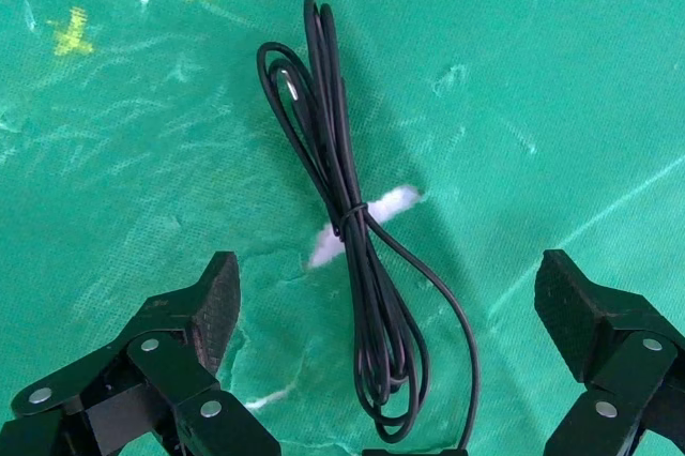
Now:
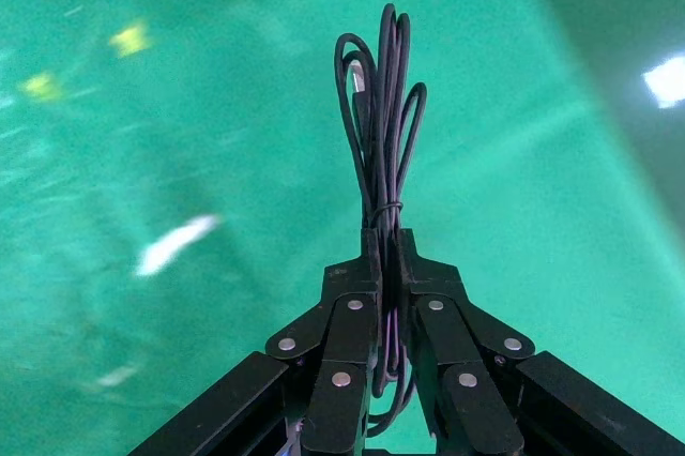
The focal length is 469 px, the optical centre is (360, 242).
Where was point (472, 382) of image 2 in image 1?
on the gripper
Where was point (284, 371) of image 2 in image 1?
on the gripper
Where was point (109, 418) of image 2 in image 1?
hidden
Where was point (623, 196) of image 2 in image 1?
out of view
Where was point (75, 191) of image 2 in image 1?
[228, 135]
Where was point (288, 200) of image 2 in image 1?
[518, 175]
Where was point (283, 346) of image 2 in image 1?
on the gripper
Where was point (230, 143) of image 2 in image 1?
[445, 83]
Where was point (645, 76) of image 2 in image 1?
out of view
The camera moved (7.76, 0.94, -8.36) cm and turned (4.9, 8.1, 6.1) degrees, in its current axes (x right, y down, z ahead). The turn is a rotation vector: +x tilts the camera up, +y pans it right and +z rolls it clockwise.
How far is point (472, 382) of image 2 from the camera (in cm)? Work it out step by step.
Same point in image 1: it moves with the camera, so can't triangulate
Depth: about 8.8 cm
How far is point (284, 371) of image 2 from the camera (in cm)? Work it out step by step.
Same point in image 1: it moves with the camera, so can't triangulate
Depth: about 9.3 cm
